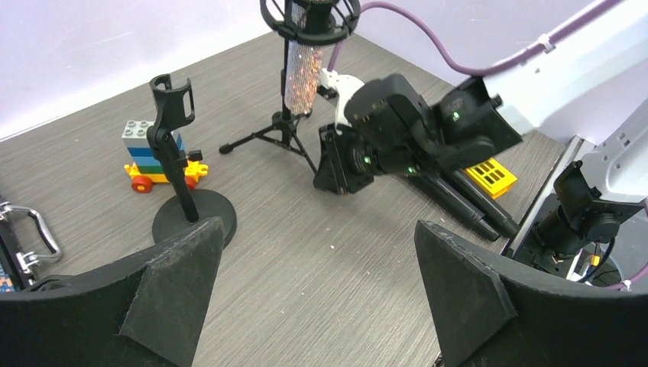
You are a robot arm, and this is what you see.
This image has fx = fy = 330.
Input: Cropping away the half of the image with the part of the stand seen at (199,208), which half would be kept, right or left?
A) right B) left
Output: A
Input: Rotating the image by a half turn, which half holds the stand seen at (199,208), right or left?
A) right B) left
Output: A
